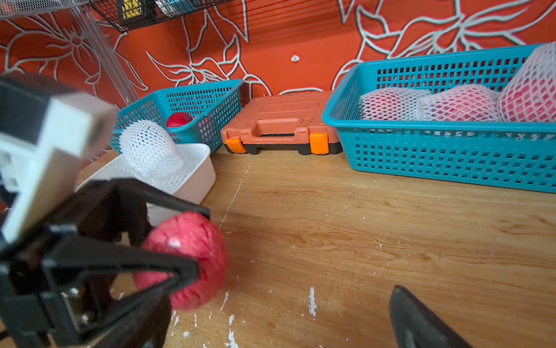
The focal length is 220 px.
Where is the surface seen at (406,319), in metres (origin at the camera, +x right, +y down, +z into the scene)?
(0.048, 0.051, 0.084)

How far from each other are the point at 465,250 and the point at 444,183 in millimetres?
109

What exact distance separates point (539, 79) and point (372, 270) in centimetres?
33.3

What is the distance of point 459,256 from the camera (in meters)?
0.247

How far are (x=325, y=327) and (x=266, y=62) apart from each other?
55.5cm

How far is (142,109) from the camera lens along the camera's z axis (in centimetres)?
69.6

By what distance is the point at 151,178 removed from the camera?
1.211 ft

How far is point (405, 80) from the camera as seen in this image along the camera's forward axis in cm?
45.8

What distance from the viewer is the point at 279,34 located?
21.11 inches

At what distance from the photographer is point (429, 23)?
1.376 feet

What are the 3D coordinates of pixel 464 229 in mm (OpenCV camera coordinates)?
(225, 62, 269)

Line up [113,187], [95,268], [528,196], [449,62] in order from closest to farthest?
[95,268], [113,187], [528,196], [449,62]

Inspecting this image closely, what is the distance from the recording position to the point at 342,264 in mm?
270

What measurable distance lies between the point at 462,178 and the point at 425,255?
13.2 cm

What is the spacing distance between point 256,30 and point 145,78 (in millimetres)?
450

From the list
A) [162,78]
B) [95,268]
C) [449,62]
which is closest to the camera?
[95,268]

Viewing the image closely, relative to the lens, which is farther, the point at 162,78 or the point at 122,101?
the point at 122,101

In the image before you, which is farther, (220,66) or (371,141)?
(220,66)

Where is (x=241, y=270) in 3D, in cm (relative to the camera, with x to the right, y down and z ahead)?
(-4.8, 11.6, 29.4)

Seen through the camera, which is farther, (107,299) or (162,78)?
(162,78)

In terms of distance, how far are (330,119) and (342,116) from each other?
74 millimetres

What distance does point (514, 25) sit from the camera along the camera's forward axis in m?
0.380

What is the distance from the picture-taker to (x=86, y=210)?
15.8 cm
